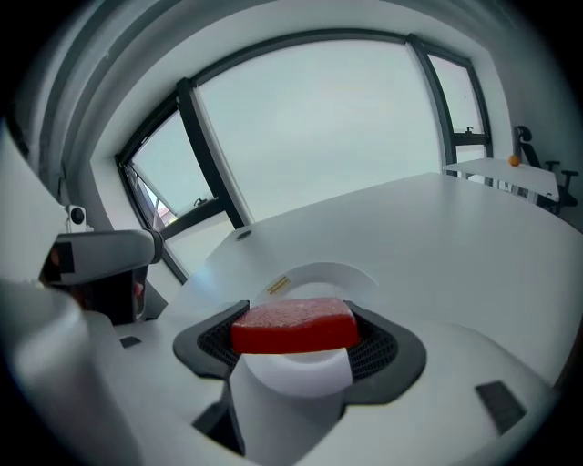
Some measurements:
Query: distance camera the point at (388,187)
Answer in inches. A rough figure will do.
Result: 15
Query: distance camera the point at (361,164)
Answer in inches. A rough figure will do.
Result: 29
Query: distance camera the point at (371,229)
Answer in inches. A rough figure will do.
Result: 8
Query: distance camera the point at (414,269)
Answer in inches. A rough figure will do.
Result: 5
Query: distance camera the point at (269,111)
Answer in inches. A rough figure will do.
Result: 24
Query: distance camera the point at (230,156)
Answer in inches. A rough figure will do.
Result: 28
